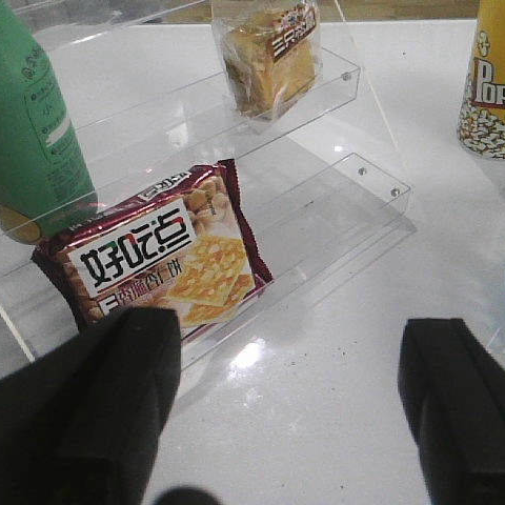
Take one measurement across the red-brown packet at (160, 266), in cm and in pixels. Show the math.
Actual span ≈ 13.6 cm
Opposite edges: (72, 311), (247, 223)
Span in the image = √((247 - 72)² + (311 - 223)²) = 196 px
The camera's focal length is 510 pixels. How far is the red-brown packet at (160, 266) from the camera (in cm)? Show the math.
Depth = focal length × actual span / span in the image = 510 × 13.6 / 196 = 35.4 cm
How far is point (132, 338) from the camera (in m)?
0.099
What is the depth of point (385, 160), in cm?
57.9
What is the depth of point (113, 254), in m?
0.328
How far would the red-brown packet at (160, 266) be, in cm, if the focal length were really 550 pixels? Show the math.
Depth = focal length × actual span / span in the image = 550 × 13.6 / 196 = 38.2 cm
